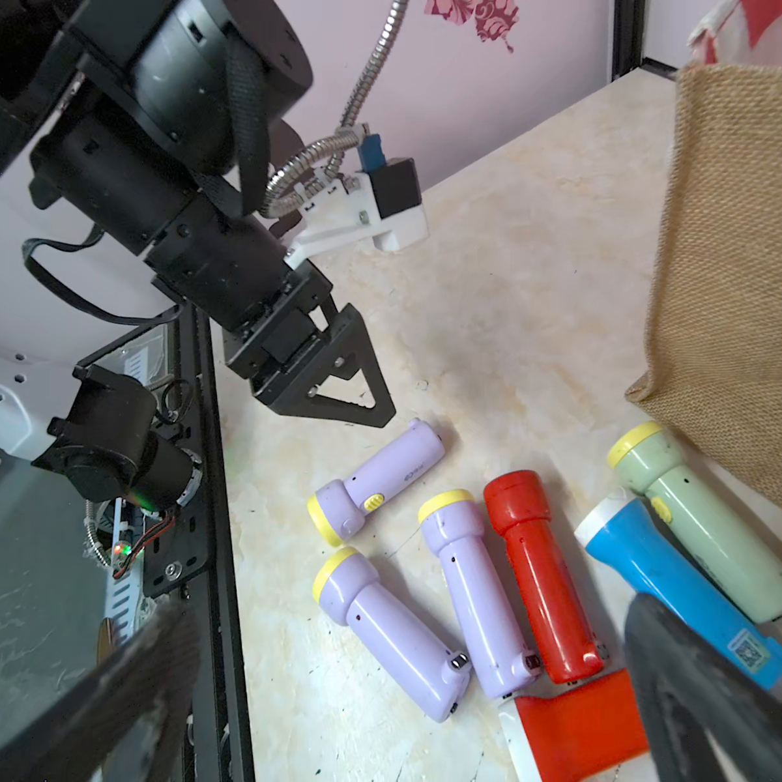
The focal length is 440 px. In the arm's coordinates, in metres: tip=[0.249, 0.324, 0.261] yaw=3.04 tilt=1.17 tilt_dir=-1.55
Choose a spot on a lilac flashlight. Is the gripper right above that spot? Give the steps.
Lilac flashlight: at (428, 669)
Where the gripper would land: (514, 711)
Error right in the image ~ -0.051 m
Error up in the image ~ 0.022 m
Image right, in the arm's axes = (cos(yaw), sin(yaw)) = (cos(3.04), sin(3.04)) = (-0.995, 0.101)
Image up, in the arm's axes = (-sin(yaw), cos(yaw)) = (-0.101, -0.995)
Move = error right * image right + error up * image up = -0.051 * (-0.995, 0.101) + 0.022 * (-0.101, -0.995) = (0.049, -0.027) m
Goal = tip + move = (0.249, 0.324) + (0.049, -0.027) = (0.298, 0.297) m
Length of the move = sqrt(0.049**2 + (-0.027)**2) = 0.056 m
Lined up (within 0.02 m)? 0.056 >= 0.02, so no
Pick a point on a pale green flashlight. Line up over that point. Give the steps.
Pale green flashlight: at (758, 582)
Where the gripper would land: (514, 711)
Error right in the image ~ 0.146 m
Error up in the image ~ 0.054 m
Image right, in the arm's axes = (cos(yaw), sin(yaw)) = (cos(3.04), sin(3.04)) = (-0.995, 0.101)
Image up, in the arm's axes = (-sin(yaw), cos(yaw)) = (-0.101, -0.995)
Move = error right * image right + error up * image up = 0.146 * (-0.995, 0.101) + 0.054 * (-0.101, -0.995) = (-0.151, -0.039) m
Goal = tip + move = (0.249, 0.324) + (-0.151, -0.039) = (0.098, 0.285) m
Length of the move = sqrt((-0.151)**2 + (-0.039)**2) = 0.156 m
Lined up already (within 0.02 m)? 0.156 >= 0.02, so no
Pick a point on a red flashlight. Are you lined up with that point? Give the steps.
Red flashlight: at (519, 511)
Where the gripper would land: (514, 711)
Error right in the image ~ 0.019 m
Error up in the image ~ 0.106 m
Image right, in the arm's axes = (cos(yaw), sin(yaw)) = (cos(3.04), sin(3.04)) = (-0.995, 0.101)
Image up, in the arm's axes = (-sin(yaw), cos(yaw)) = (-0.101, -0.995)
Move = error right * image right + error up * image up = 0.019 * (-0.995, 0.101) + 0.106 * (-0.101, -0.995) = (-0.030, -0.104) m
Goal = tip + move = (0.249, 0.324) + (-0.030, -0.104) = (0.219, 0.220) m
Length of the move = sqrt((-0.030)**2 + (-0.104)**2) = 0.108 m
Lined up (within 0.02 m)? 0.108 >= 0.02, so no
